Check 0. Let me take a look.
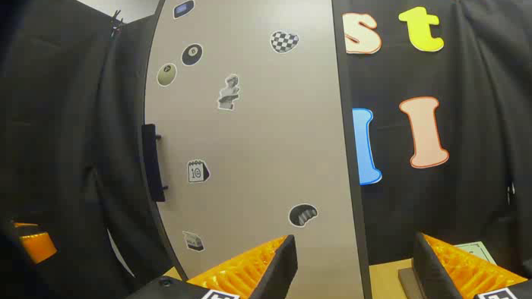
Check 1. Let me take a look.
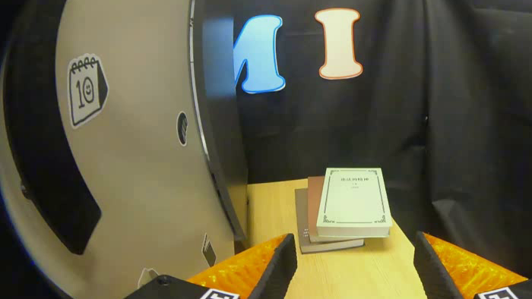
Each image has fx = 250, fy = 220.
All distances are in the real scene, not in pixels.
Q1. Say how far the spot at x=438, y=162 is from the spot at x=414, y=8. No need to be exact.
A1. My estimate is 67 centimetres.

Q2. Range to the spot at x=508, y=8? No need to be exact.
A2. Its depth is about 29 centimetres.

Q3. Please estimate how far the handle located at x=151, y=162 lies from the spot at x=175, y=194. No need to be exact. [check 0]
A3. ~8 centimetres

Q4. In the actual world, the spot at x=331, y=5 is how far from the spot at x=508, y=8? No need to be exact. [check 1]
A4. ~60 centimetres

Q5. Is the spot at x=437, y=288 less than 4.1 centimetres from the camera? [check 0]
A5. no

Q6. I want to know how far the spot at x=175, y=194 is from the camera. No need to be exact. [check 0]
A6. 43 centimetres from the camera.

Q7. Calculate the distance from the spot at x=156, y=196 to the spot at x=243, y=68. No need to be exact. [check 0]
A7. Somewhere around 28 centimetres.

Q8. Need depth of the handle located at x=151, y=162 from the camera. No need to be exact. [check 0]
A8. I'd estimate 39 centimetres.

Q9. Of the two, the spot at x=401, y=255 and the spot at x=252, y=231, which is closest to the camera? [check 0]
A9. The spot at x=252, y=231 is the nearer one.

